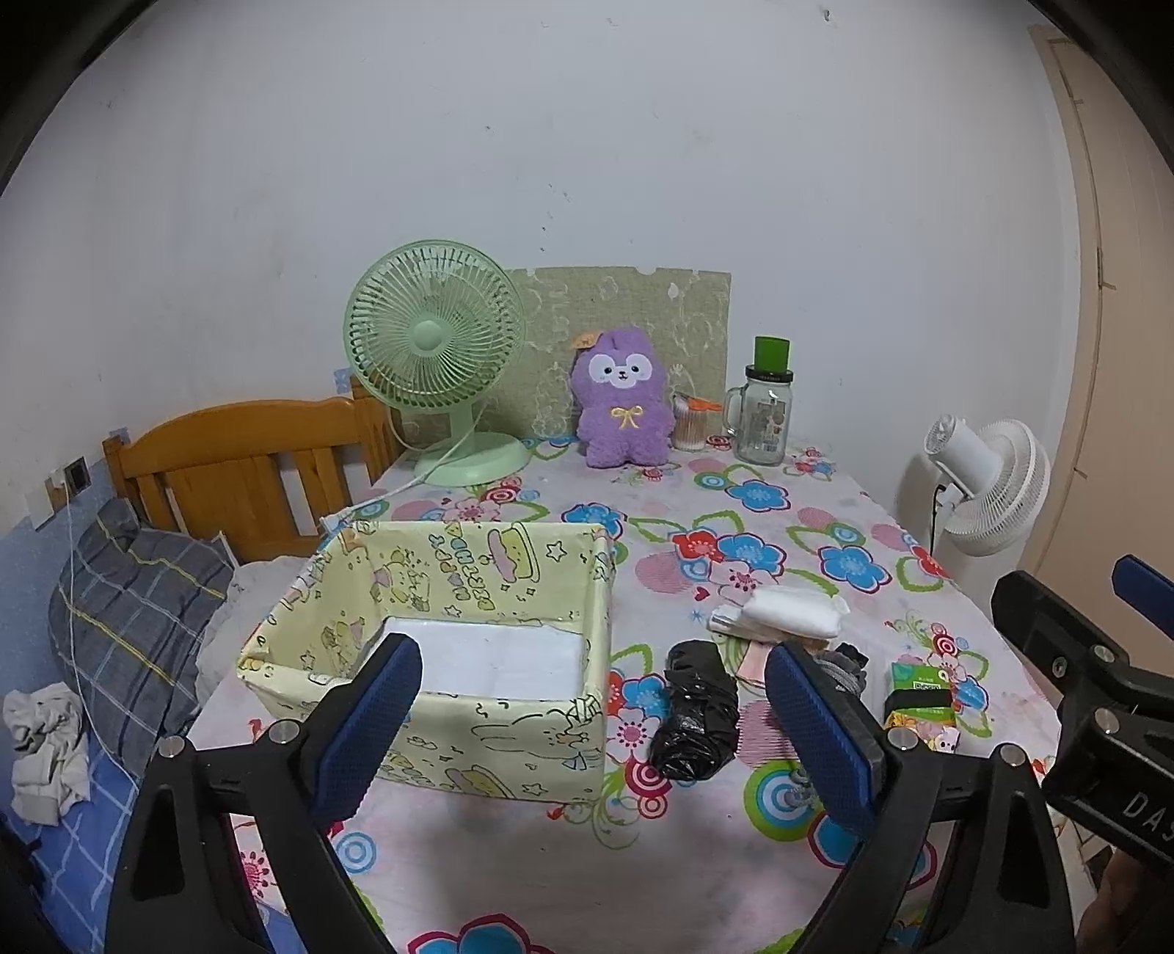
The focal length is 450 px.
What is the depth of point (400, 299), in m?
0.443
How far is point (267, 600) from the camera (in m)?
0.508
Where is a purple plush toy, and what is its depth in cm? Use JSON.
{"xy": [617, 379], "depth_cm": 62.2}
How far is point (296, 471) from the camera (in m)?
0.756
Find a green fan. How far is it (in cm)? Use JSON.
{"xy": [434, 326], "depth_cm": 45.4}
